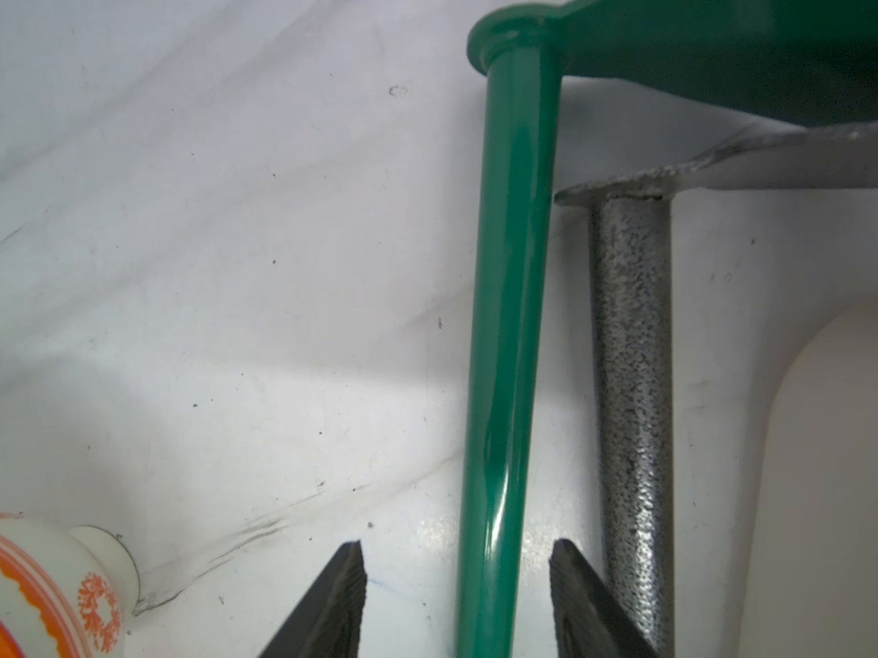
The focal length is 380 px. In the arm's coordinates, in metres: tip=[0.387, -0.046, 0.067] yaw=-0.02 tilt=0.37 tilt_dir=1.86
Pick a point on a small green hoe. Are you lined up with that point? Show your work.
Small green hoe: at (513, 294)
Going straight down, the gripper lands at: (454, 463)
Gap right in the picture ≈ 0.020 m
Gap up in the picture ≈ 0.060 m
Picture right, in the arm's axes = (cos(yaw), sin(yaw)) = (cos(-0.02), sin(-0.02)) = (1.000, -0.020)
Picture up, in the arm's axes = (-sin(yaw), cos(yaw)) = (0.020, 1.000)
Move = gap right × picture right + gap up × picture up = 0.020 × (1.000, -0.020) + 0.060 × (0.020, 1.000) = (0.021, 0.060) m
New position = tip + move = (0.387, -0.046) + (0.021, 0.060) = (0.408, 0.014) m
Distance to move = √(0.021² + 0.060²) = 0.064 m
Lined up (within 0.02 m)? 0.064 ≥ 0.02, so no
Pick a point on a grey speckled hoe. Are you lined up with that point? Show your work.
Grey speckled hoe: at (630, 353)
Going straight down, the gripper lands at: (454, 463)
Gap right in the picture ≈ 0.053 m
Gap up in the picture ≈ 0.045 m
Picture right, in the arm's axes = (cos(yaw), sin(yaw)) = (cos(-0.02), sin(-0.02)) = (1.000, -0.020)
Picture up, in the arm's axes = (-sin(yaw), cos(yaw)) = (0.020, 1.000)
Move = gap right × picture right + gap up × picture up = 0.053 × (1.000, -0.020) + 0.045 × (0.020, 1.000) = (0.054, 0.044) m
New position = tip + move = (0.387, -0.046) + (0.054, 0.044) = (0.441, -0.002) m
Distance to move = √(0.054² + 0.044²) = 0.070 m
Lined up (within 0.02 m)? 0.070 ≥ 0.02, so no
